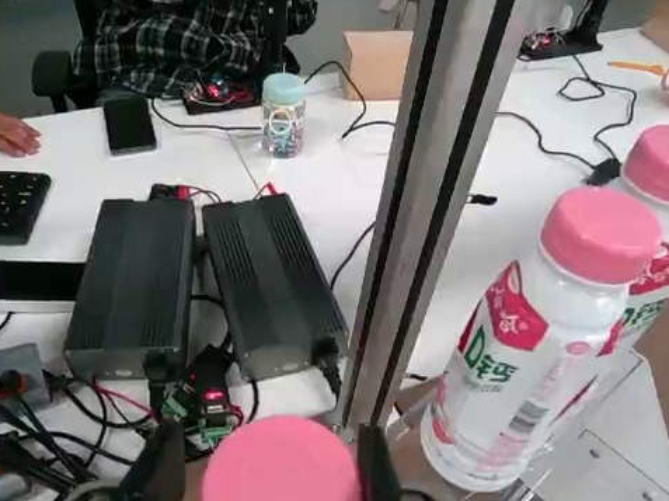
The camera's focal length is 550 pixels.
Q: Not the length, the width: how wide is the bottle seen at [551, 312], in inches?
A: 2.0 inches
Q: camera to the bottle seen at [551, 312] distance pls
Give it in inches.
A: 8.7 inches
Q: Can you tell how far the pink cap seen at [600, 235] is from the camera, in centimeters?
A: 19.9 centimeters
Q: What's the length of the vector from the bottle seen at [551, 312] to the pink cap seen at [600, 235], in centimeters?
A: 3.7 centimeters
